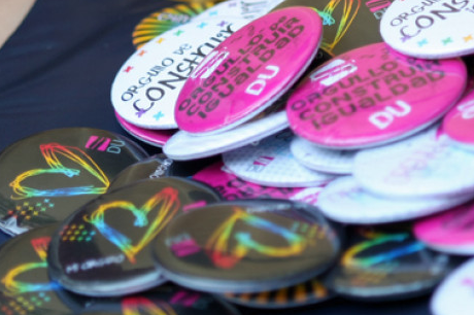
The black badge @ (121, 237) lies at roughly 37 centimetres from the camera.
The longest visible dimension of the black badge @ (121, 237) is 5 centimetres.
The range from the camera to the white badge with colorful confetti @ (467, 9) is 41 centimetres.
